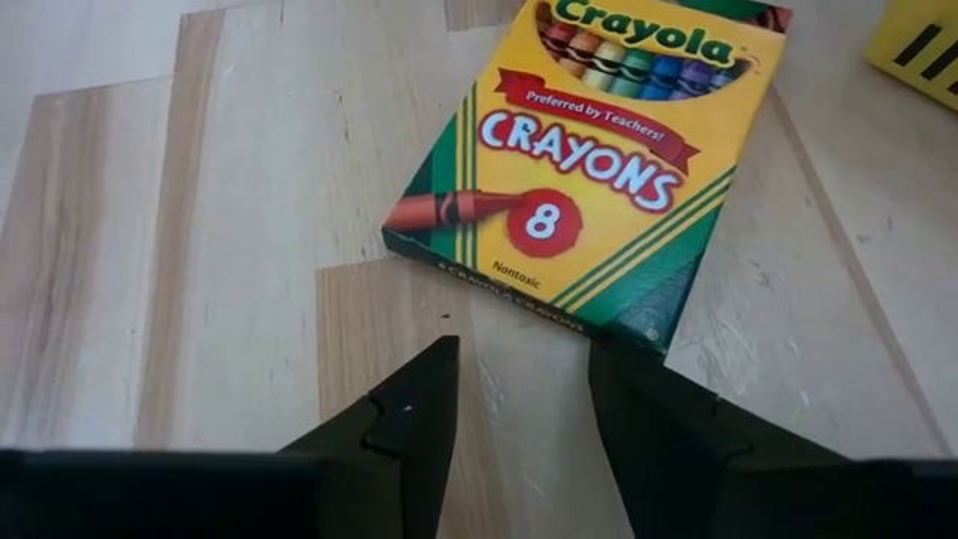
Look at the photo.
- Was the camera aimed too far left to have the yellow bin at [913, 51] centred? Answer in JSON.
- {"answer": "yes"}
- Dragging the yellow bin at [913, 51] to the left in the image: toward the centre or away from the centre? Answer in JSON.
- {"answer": "toward the centre"}
